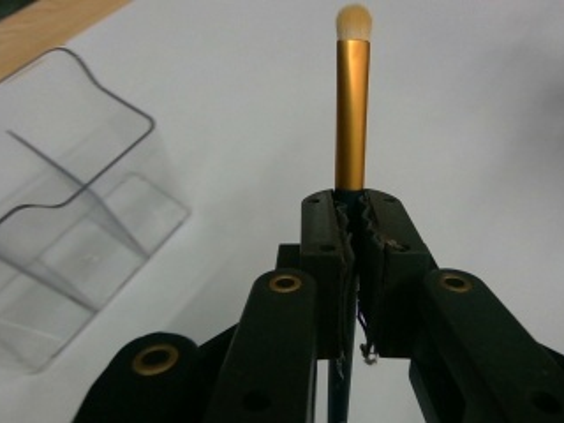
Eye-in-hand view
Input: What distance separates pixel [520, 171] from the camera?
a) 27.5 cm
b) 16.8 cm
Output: a
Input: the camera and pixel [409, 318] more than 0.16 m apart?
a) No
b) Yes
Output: a
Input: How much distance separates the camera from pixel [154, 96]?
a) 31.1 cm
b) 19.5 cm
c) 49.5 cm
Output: a
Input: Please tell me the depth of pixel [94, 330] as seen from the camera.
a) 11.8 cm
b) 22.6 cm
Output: b
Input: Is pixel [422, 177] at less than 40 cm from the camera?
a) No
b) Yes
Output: b
